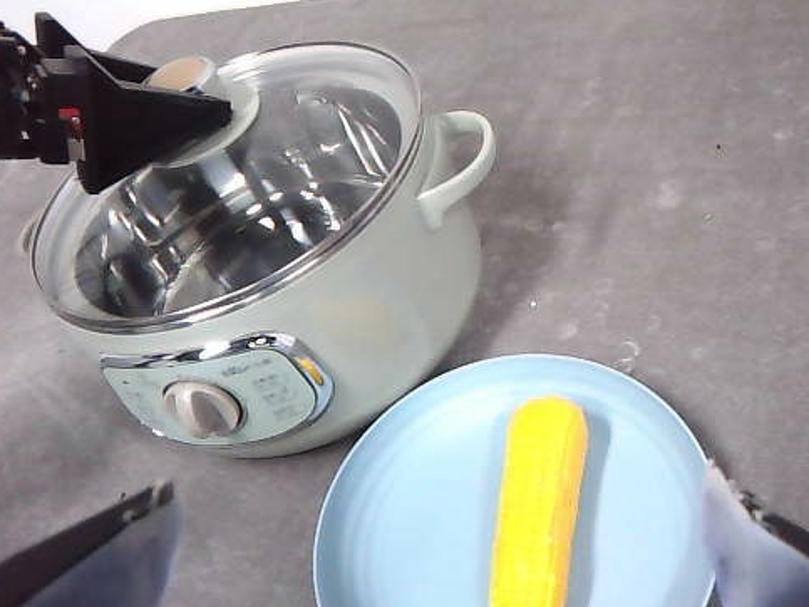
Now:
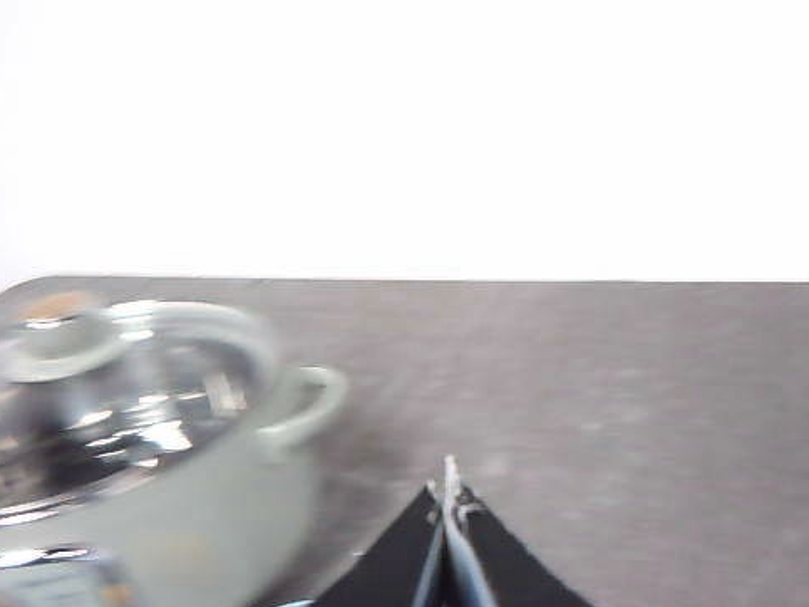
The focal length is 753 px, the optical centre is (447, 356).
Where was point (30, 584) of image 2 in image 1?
[230, 372]
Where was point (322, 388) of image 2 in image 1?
[469, 135]
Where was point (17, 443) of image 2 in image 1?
[173, 222]
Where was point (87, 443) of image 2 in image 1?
[238, 214]
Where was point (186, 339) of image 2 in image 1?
[314, 89]
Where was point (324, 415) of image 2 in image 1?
[477, 168]
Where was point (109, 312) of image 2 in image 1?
[228, 68]
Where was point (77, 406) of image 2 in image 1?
[220, 177]
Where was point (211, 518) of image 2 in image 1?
[384, 292]
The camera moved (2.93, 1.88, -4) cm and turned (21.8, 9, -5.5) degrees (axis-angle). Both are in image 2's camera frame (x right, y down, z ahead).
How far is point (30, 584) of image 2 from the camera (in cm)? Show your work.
Match in image 1: (230, 372)
Lens distortion: small
With the camera's turn undone = (230, 372) rotated by (-21.8, -9, 5.5) degrees = (53, 656)
Disparity in y = 656 - 584 = 72 px
Pixels from centre = 656 - 356 = 300 px
Depth = (focal length × move down - pixels from centre × move ahead) / disparity = (753 × 1.88 - 300 × (-4)) / 72 = (1415.64 - (-1200)) / 72 = 2615.64 / 72 = 36.3 cm
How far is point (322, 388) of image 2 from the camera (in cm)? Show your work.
Match in image 1: (469, 135)
Lens distortion: small
With the camera's turn undone = (469, 135) rotated by (-21.8, -9, 5.5) degrees = (357, 425)
Disparity in y = 425 - 388 = 37 px
Pixels from centre = 425 - 356 = 69 px
Depth = (focal length × move down - pixels from centre × move ahead) / disparity = (753 × 1.88 - 69 × (-4)) / 37 = (1415.64 - (-276)) / 37 = 1691.64 / 37 = 45.7 cm
